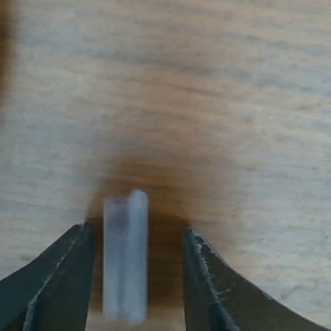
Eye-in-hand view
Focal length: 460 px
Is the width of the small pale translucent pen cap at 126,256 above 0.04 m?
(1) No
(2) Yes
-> (1)
